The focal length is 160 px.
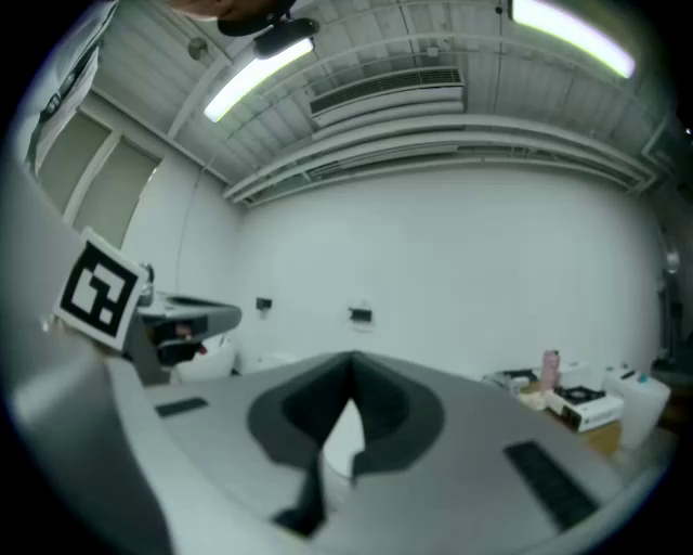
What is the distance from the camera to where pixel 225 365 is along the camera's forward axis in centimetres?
142.0

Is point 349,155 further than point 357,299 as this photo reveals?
Yes

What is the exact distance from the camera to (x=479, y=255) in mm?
1063

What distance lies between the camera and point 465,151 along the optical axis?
121.8cm

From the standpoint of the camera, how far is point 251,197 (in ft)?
8.406

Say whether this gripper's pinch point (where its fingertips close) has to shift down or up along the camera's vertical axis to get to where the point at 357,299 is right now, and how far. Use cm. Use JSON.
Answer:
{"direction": "down", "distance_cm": 16.6}

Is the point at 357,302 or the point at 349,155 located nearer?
the point at 357,302

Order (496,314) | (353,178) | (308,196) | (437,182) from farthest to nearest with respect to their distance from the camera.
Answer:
1. (308,196)
2. (353,178)
3. (437,182)
4. (496,314)

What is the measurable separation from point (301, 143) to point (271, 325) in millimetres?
2155

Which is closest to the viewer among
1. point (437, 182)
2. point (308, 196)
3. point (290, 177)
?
point (437, 182)

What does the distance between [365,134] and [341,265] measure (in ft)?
4.026

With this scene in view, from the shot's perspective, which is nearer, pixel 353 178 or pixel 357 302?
pixel 357 302

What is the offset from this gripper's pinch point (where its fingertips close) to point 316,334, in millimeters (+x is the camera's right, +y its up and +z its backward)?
(-294, -520, -1320)

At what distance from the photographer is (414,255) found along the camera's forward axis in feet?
4.182

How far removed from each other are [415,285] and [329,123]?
168.4 cm

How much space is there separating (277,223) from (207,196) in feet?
4.541

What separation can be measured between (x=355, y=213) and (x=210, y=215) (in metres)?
2.336

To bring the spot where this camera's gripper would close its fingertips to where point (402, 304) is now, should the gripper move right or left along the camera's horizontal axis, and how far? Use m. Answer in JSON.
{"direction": "right", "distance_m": 0.415}

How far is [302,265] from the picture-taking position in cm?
171.6

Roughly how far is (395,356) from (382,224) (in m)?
1.125

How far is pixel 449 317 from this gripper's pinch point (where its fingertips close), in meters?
1.221

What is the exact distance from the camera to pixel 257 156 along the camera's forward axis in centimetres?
188.5

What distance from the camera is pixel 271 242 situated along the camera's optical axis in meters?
2.059

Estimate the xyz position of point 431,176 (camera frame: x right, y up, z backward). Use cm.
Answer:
(82.3, 96.3, -139.8)

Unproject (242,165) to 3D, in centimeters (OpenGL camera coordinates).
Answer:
(-169.6, 168.5, -202.5)

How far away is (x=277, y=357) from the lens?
1.191 metres

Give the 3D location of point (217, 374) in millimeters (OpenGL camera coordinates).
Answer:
(-1433, -1110, -1302)
